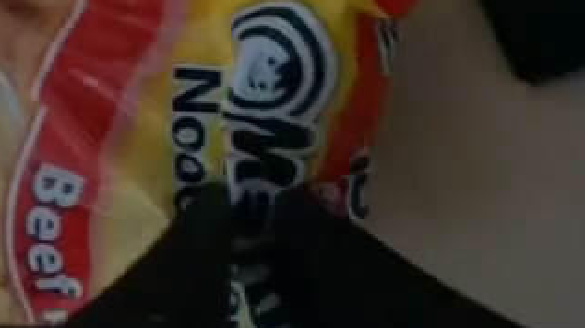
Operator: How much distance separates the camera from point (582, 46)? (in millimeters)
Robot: 105 mm
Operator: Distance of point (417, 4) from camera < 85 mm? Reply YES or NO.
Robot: NO
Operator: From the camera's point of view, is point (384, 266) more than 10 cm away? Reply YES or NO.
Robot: NO
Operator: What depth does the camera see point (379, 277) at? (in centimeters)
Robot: 7.4 cm
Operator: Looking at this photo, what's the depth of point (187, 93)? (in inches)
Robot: 3.8 in
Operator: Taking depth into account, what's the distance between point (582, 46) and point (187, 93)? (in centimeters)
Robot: 6.6 cm
